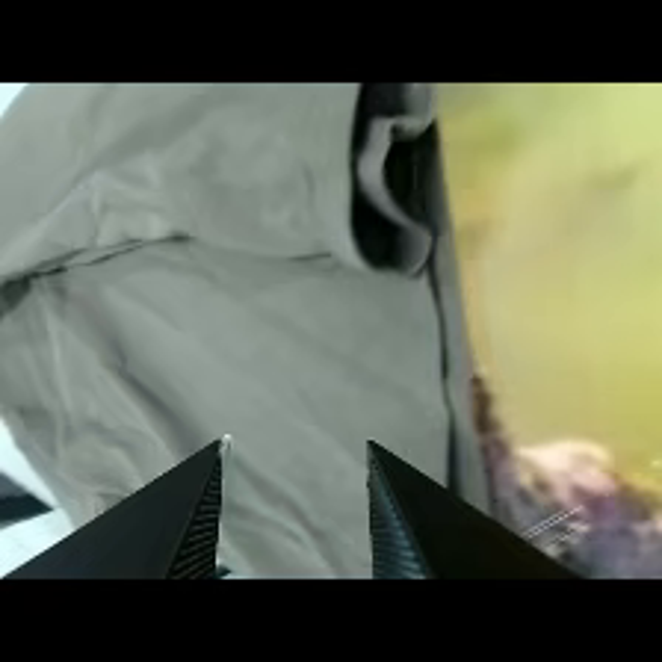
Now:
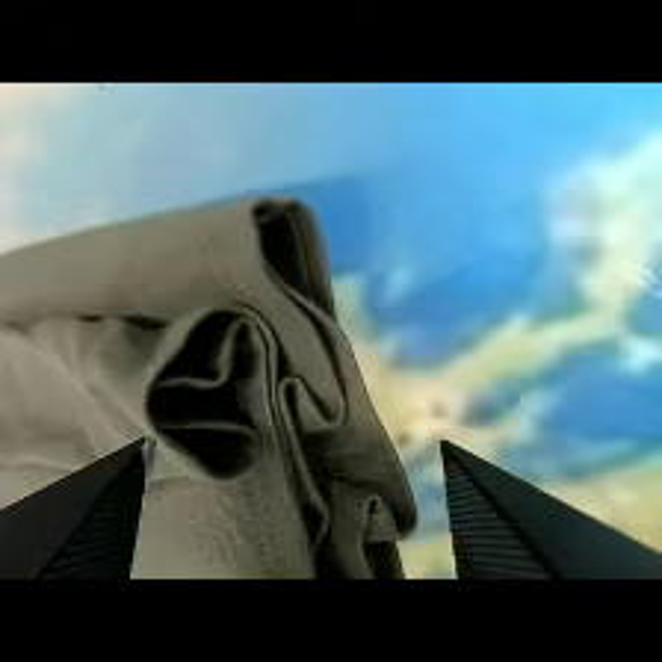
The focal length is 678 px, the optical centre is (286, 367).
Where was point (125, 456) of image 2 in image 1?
on the gripper
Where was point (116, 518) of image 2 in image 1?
on the gripper
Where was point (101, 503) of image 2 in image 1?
on the gripper
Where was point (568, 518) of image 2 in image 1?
on the gripper
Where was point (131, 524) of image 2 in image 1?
on the gripper
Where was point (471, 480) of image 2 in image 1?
on the gripper
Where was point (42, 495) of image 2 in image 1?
on the gripper
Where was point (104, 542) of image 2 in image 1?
on the gripper
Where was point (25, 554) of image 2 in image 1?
on the gripper
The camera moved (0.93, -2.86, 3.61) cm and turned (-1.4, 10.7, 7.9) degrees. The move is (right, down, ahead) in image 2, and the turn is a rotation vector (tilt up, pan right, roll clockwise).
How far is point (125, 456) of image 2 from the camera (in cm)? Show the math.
Same point in image 1: it moves with the camera, so can't triangulate
Depth: about 17.6 cm
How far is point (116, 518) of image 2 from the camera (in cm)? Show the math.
Same point in image 1: it moves with the camera, so can't triangulate
Depth: about 16.6 cm
